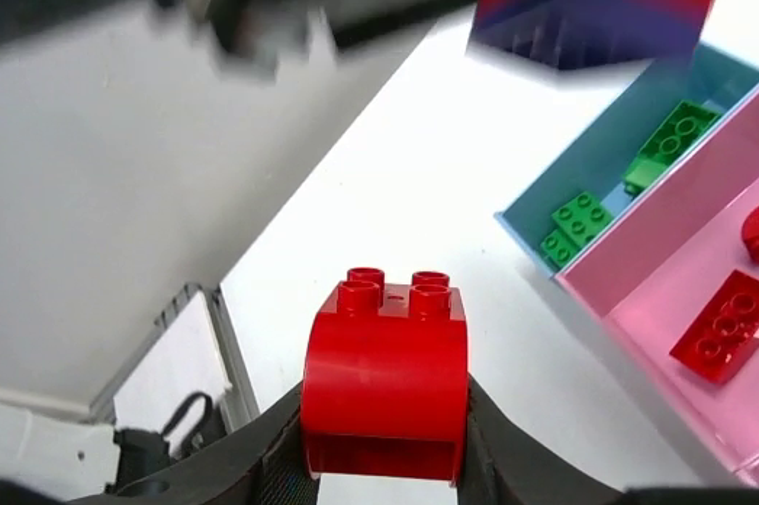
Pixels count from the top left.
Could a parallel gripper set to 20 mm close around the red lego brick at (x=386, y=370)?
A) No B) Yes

A

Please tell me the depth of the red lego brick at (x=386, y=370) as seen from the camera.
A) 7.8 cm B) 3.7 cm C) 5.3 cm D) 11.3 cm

D

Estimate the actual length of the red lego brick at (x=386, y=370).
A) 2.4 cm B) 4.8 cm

B

